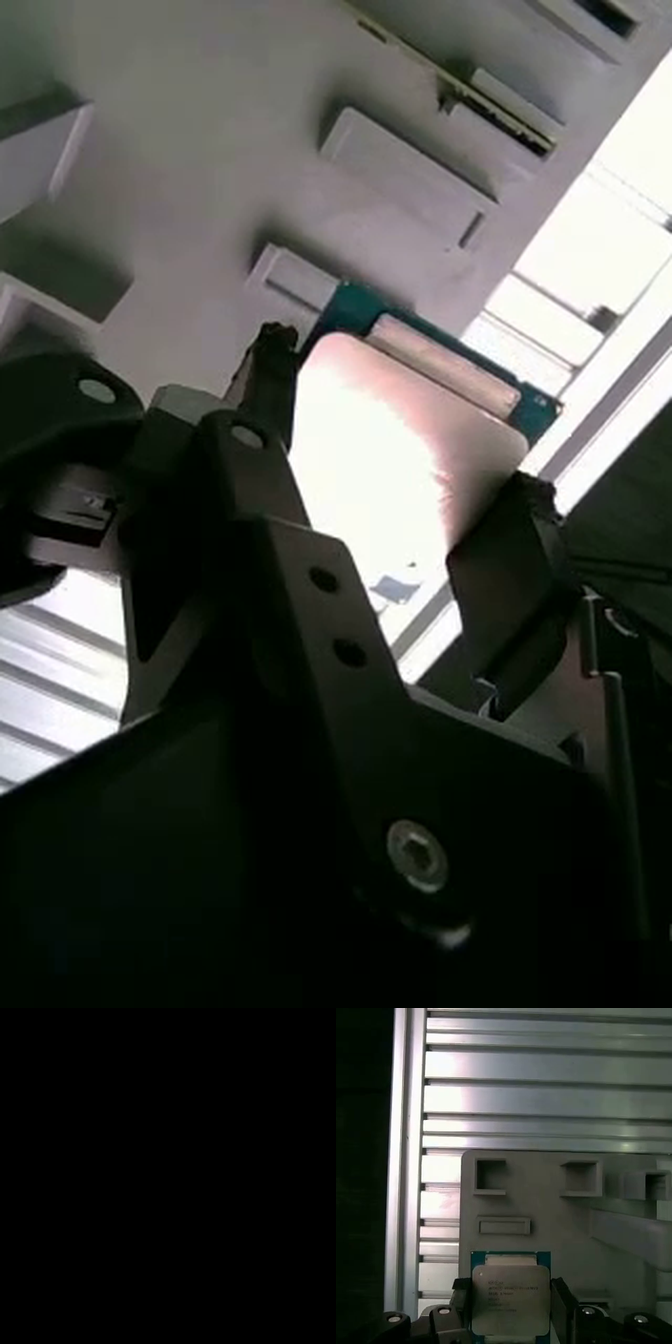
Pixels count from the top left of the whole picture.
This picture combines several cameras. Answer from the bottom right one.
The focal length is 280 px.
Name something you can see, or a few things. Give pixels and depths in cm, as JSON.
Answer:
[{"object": "cpu", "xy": [508, 1296], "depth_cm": 14.8}, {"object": "grey plastic block", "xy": [586, 1218], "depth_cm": 30.8}]

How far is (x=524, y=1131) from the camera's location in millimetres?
317

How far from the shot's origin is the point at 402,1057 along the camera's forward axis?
311 millimetres

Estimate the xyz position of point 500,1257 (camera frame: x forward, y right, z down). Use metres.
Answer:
(0.158, -0.002, 0.047)

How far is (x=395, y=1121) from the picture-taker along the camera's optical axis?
1.010 ft

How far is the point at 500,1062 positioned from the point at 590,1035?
0.358 ft

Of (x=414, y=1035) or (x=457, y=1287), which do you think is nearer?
(x=457, y=1287)

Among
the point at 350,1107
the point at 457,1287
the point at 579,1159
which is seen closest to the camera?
the point at 457,1287

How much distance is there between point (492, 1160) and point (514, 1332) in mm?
171

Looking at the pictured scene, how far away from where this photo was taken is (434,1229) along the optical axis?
0.31 meters

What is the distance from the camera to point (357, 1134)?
43.95 inches

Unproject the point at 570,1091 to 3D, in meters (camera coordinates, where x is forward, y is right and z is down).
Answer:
(0.321, 0.075, -0.097)

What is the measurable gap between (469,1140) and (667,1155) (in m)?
0.23

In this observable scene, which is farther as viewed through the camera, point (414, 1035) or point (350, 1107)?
point (350, 1107)

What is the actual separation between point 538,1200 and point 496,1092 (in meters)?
0.13

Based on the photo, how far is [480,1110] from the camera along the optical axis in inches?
12.40

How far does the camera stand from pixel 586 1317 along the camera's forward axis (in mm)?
108

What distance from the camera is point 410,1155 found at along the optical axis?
0.31m
